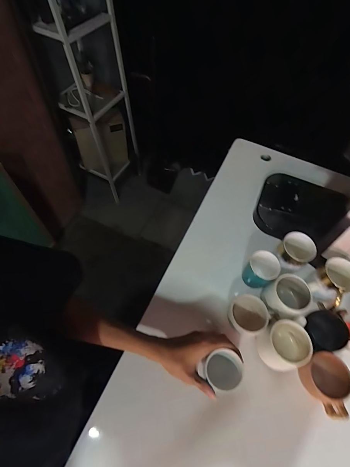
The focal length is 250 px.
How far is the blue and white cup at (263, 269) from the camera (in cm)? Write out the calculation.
Edges: (242, 270), (280, 270)
Real size: about 8.6 cm
Size in pixels = 280 - 242 = 38 px
Depth = focal length * real size / size in pixels = 250 * 8.6 / 38 = 56.6 cm
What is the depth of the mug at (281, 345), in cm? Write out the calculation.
Edges: (256, 344), (312, 344)
Real size: about 11.1 cm
Size in pixels = 312 - 256 = 56 px
Depth = focal length * real size / size in pixels = 250 * 11.1 / 56 = 49.6 cm
